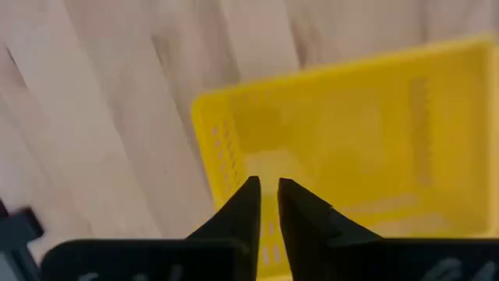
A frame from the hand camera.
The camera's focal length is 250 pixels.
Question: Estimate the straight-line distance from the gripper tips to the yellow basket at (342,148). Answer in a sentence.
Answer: The distance separating the yellow basket at (342,148) from the fingertips is 4.0 in.

